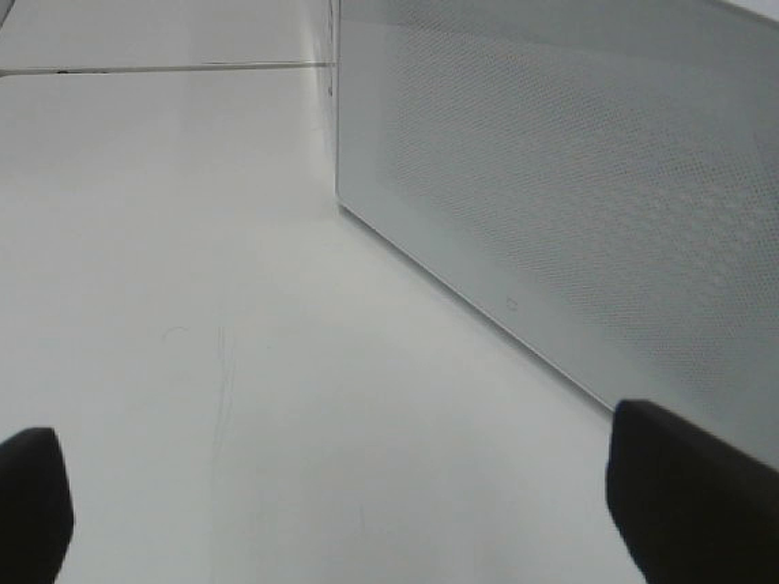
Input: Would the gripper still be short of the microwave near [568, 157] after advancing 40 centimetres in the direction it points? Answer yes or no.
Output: no
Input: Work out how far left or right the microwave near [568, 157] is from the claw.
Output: right by 12.2 centimetres
